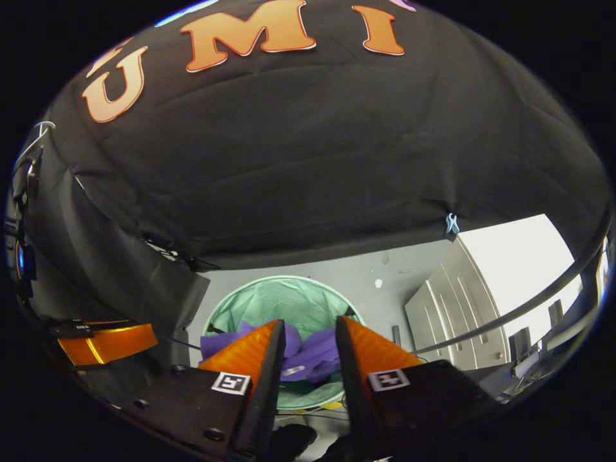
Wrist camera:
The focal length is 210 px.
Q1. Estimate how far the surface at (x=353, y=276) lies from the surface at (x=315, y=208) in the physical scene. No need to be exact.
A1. approx. 59 cm

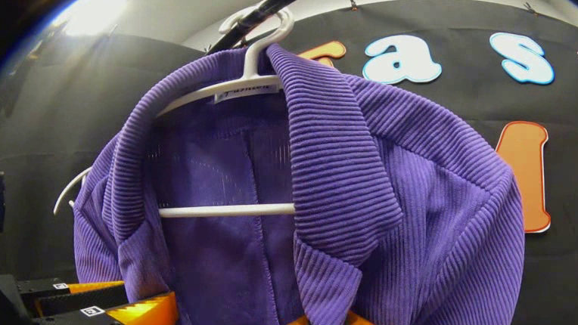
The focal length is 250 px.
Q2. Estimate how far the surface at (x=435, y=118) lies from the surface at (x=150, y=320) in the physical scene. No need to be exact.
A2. approx. 26 cm

